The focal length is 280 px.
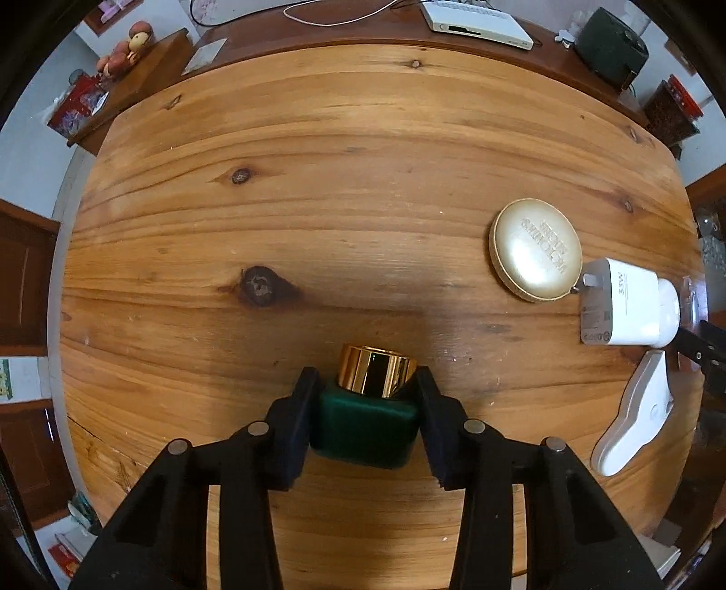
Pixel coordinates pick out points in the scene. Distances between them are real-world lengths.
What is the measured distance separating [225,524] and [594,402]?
18.5 centimetres

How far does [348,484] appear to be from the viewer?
0.120 meters

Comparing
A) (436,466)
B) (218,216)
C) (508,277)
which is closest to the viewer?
(436,466)

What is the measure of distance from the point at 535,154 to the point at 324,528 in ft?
0.836

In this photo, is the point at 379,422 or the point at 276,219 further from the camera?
the point at 276,219

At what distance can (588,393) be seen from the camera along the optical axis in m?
0.118

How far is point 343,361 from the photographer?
0.102 metres

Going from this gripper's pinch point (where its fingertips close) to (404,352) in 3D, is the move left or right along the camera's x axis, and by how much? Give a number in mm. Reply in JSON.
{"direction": "right", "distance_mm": 19}

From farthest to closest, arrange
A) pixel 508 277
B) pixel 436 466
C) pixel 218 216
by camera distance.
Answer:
1. pixel 218 216
2. pixel 508 277
3. pixel 436 466

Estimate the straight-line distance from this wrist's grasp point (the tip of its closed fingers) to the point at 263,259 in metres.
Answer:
0.076

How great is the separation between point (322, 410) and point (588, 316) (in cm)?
14.1

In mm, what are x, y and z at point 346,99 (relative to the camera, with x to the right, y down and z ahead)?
(-11, -128, 141)

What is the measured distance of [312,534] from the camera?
0.117 m

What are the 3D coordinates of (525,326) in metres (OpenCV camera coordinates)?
(0.081, 0.011, 0.124)

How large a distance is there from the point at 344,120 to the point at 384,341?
0.128 meters

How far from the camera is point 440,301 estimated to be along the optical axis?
127mm

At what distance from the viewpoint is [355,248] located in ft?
0.430

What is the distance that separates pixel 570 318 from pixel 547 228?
52 mm

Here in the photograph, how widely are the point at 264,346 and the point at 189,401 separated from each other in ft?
0.196

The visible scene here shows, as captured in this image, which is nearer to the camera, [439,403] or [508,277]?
[439,403]

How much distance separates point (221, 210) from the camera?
5.37 inches

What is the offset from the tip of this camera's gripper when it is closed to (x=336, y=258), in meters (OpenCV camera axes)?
(-0.013, -0.056, 0.000)

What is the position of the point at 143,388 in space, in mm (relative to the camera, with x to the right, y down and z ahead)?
(-139, 54, 129)

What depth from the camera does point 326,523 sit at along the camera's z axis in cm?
11.8

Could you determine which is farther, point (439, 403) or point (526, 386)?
point (526, 386)

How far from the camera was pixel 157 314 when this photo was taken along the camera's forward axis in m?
0.133

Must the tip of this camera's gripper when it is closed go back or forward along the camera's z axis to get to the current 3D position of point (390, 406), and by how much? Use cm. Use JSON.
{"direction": "back", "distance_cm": 3.9}
